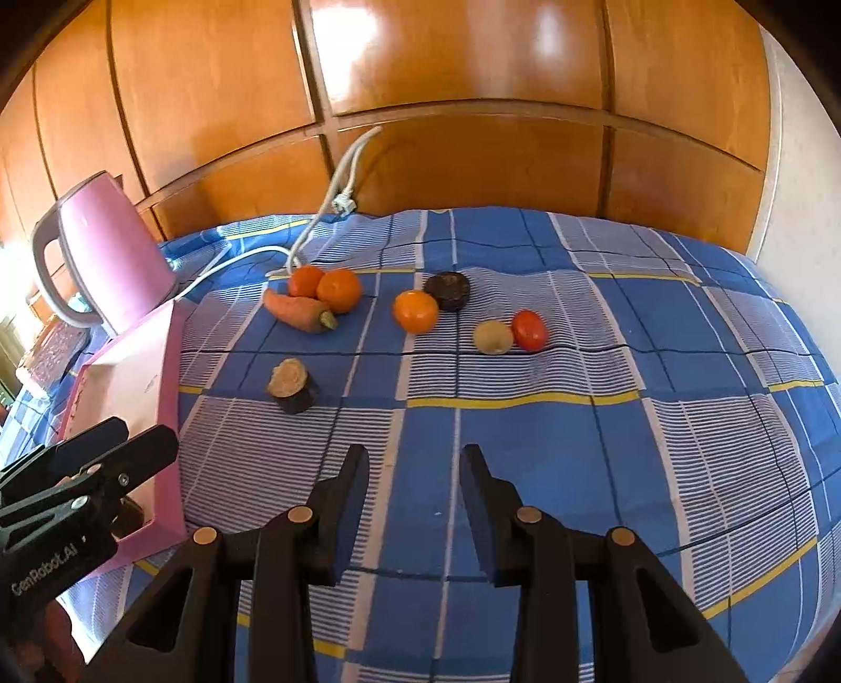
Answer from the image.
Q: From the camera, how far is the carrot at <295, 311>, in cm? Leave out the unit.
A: 26.1
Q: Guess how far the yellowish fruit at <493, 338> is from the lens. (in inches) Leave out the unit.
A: 8.6
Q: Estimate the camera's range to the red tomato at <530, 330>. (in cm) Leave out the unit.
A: 21.6
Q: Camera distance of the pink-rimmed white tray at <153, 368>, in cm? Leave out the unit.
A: 26.3
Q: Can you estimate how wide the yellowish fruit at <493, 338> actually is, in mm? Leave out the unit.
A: 30
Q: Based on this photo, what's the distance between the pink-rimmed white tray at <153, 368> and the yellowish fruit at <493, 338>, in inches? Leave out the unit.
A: 13.3
